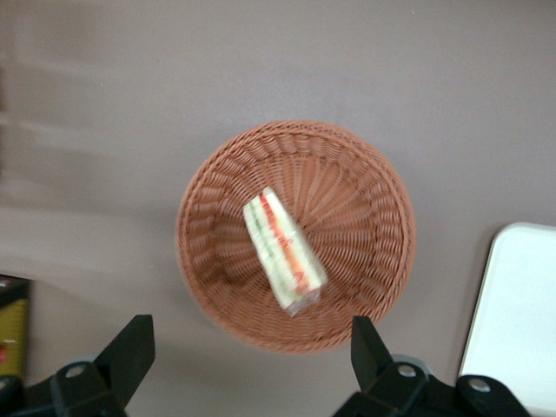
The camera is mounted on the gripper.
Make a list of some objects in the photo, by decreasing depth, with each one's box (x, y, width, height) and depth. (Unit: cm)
- white plastic tray: [460, 223, 96, 193]; 47.9 cm
- brown wicker basket: [177, 121, 238, 232]; 44.7 cm
- wrapped sandwich: [243, 188, 84, 127]; 35.6 cm

